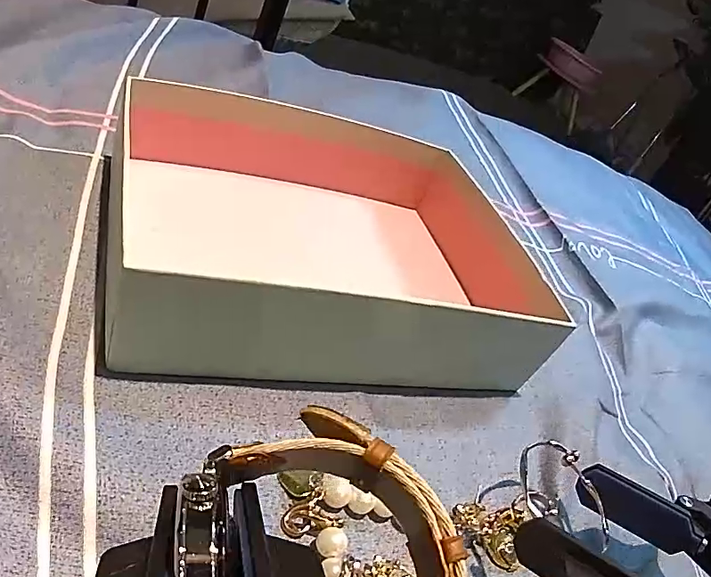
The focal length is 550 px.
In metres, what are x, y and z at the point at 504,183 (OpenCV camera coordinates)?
(0.134, -0.092, 0.465)

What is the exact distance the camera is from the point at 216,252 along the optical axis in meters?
0.245

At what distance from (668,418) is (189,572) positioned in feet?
1.122

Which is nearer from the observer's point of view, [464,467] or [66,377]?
[66,377]

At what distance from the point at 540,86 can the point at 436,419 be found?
3.128 meters

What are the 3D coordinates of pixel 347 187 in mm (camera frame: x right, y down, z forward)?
(-4, -61, 330)

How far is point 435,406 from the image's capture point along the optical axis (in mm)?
230

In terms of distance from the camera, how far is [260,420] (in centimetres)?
18.3

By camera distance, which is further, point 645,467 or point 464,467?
point 645,467

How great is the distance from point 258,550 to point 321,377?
4.67 inches

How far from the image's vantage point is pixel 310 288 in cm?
17.2

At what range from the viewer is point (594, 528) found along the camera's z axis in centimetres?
21.1

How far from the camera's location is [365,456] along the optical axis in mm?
112

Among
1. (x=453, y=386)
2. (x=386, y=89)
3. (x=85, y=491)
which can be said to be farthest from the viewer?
(x=386, y=89)

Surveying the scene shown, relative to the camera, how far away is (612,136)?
2854 millimetres

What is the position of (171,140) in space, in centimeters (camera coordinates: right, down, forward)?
(-9.3, -8.1, 27.2)

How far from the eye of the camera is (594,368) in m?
0.307

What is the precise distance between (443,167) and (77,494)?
27.9cm

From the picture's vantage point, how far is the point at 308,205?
30.6 cm

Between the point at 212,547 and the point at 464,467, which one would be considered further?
the point at 464,467

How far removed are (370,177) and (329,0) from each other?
4.045 feet

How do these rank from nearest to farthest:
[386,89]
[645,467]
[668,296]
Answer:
[645,467], [668,296], [386,89]

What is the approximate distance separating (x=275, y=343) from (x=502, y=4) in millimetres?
2942
